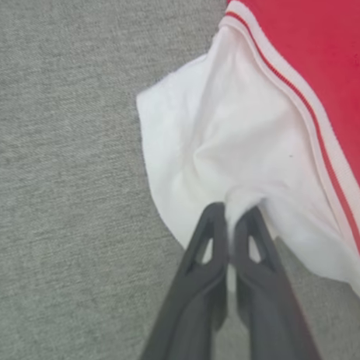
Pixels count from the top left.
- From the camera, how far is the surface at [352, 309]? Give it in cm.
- The depth is 16.4 cm.
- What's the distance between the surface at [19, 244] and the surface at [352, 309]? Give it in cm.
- I'd say 14.6 cm.
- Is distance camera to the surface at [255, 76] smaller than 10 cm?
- Nope
